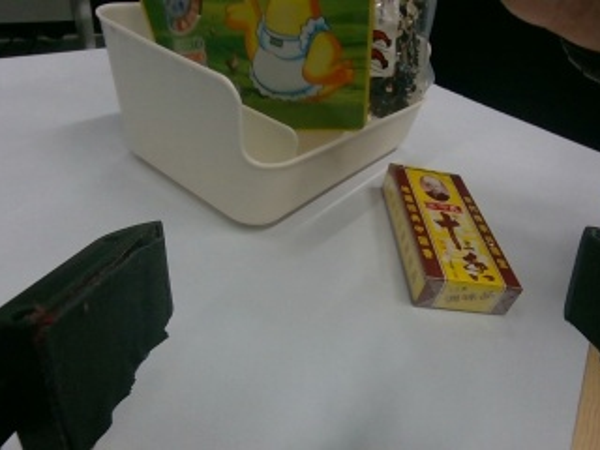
Prompt: Determine the distance from the white bin at <214, 141> to the point at <398, 107>. I need it in centimeters. Digits only.
Response: 18.4

Prompt: which one closer to camera, the point at <383, 246> or the point at <387, 124>?
Response: point at <383, 246>

Prompt: I need to know if the point at <398, 107> is closer than 40cm to the camera.
Response: yes

Prompt: I'm trying to tell which is farther from the camera, the point at <518, 160> or the white bin at <214, 141>.
Response: point at <518, 160>

Prompt: Pick the farther one: the point at <430, 398> or the point at <355, 83>.
Response: point at <355, 83>

Prompt: How far from the camera would you say the point at <29, 32> is, in centimeters? Digits only.
Response: 184.0

